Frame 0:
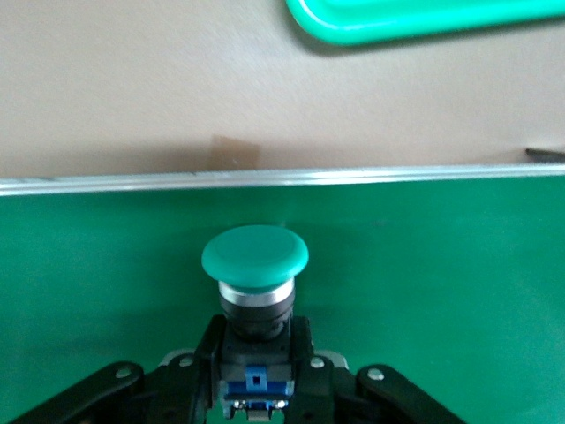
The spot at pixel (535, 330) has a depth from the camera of 177 mm.
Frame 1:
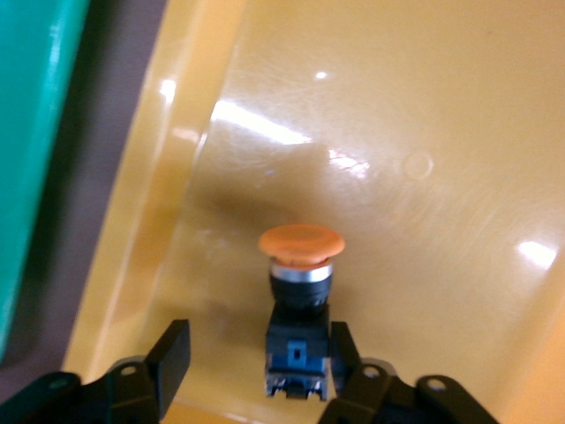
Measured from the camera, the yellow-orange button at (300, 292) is 151 mm away.
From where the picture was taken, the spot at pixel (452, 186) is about 176 mm away.
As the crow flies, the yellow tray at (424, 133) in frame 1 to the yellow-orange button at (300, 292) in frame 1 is 100 mm.
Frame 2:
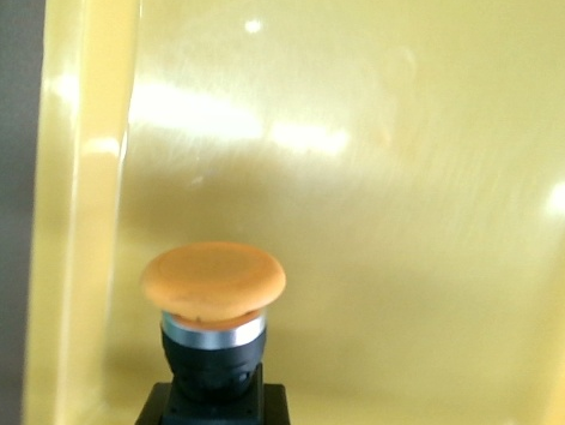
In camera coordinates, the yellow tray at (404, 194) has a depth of 206 mm.
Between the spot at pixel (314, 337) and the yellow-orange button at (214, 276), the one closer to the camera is the yellow-orange button at (214, 276).
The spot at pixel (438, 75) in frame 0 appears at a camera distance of 202 mm.
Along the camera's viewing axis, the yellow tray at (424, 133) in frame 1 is 172 mm out.
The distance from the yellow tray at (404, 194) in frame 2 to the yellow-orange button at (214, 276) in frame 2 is 113 mm.
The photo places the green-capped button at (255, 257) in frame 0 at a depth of 125 mm.
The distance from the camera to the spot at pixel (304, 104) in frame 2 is 195 mm.
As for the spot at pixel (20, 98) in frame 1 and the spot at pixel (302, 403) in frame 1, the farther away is the spot at pixel (302, 403) in frame 1.
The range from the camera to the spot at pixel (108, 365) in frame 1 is 178 mm.
